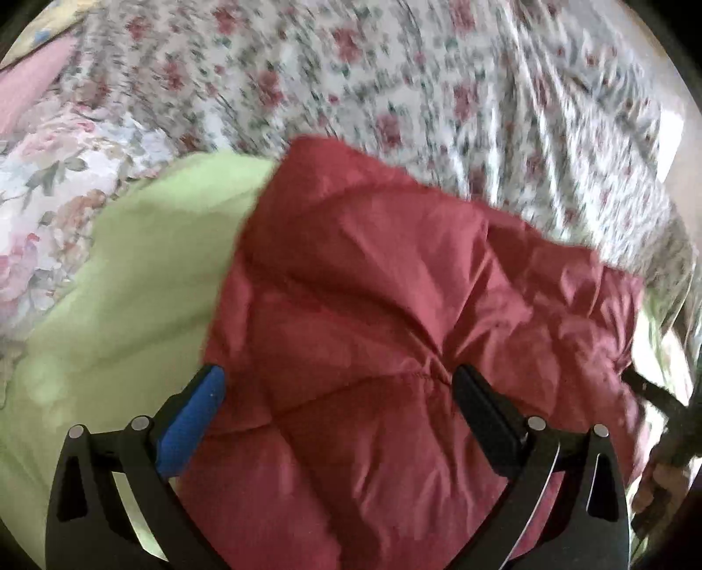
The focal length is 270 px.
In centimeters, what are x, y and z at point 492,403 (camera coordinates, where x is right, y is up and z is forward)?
(5.3, -4.0, 7.7)

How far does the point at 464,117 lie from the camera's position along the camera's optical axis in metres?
0.243

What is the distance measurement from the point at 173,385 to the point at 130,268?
0.124 metres

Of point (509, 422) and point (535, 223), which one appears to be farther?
point (535, 223)

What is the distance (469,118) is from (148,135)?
1.362 ft

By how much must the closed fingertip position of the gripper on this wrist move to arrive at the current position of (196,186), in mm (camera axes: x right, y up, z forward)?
(-158, 146, 125)

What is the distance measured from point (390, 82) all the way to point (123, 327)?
1.137 ft

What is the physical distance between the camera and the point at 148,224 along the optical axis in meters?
0.227

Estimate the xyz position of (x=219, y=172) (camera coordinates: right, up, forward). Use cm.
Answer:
(-13.7, 13.0, 26.8)

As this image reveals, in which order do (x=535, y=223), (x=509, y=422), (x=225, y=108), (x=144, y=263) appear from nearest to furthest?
(x=509, y=422), (x=144, y=263), (x=225, y=108), (x=535, y=223)

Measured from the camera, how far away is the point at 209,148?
280 millimetres

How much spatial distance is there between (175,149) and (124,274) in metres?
0.190

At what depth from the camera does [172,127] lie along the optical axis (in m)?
0.260

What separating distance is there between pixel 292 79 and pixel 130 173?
227 millimetres

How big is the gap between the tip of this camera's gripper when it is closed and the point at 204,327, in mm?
129

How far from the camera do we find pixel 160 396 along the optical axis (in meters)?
0.156

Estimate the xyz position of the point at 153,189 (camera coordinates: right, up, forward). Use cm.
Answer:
(-21.3, 11.2, 24.1)

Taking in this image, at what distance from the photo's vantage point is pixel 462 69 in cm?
19.7

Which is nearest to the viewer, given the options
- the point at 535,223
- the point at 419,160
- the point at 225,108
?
the point at 225,108

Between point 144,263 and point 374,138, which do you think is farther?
point 374,138

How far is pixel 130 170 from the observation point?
0.241m

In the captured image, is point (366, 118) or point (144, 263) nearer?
point (144, 263)

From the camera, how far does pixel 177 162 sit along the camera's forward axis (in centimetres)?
26.5

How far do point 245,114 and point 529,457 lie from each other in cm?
35.3

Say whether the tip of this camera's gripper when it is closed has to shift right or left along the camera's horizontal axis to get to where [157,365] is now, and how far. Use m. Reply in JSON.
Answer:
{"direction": "left", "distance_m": 0.141}

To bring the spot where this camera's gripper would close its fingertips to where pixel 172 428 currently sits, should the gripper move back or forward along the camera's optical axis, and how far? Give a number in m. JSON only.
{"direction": "back", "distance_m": 0.067}

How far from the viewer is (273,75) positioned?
0.703 feet
